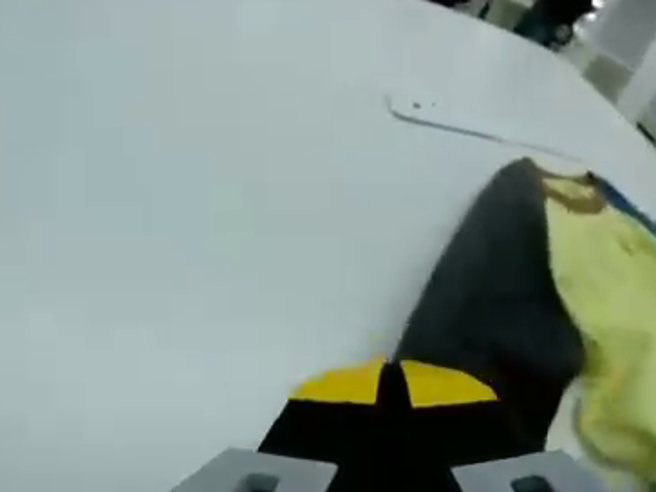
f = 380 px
[request] What's the distance from my viewpoint to the white table at (67, 190)?
[reply] 0.189 metres
[request] How much farther into the scene does the spot at pixel (318, 156) lie than the spot at pixel (389, 378)?
[reply] 0.159 metres
[request] Pick the farther one: the spot at pixel (94, 174) or the spot at pixel (456, 205).
[reply] the spot at pixel (456, 205)
[request] Tell me: the spot at pixel (470, 58) or the spot at pixel (431, 313), which is nearer the camera?
[reply] the spot at pixel (431, 313)
[request] how far away is the spot at pixel (252, 331) from the camera in this shot
[reply] 0.175 metres
[request] Quick check: how far is the spot at pixel (94, 174) from the spot at pixel (389, 378)?
[reply] 0.204 metres
[request] So how far is the spot at pixel (318, 156) from the white table at (67, 190)?
[reply] 0.174 metres
[request] Estimate the real-world distance between the spot at pixel (252, 331) and the spot at pixel (431, 313).
[reply] 0.093 metres
